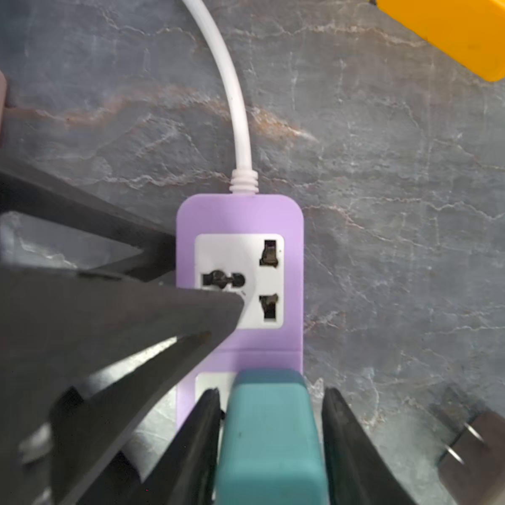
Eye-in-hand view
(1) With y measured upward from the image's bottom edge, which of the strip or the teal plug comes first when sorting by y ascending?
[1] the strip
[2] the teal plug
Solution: 2
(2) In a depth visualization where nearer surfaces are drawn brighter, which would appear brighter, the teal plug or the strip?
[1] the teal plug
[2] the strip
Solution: 1
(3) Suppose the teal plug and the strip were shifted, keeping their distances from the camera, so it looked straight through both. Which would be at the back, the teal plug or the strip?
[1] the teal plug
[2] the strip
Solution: 2
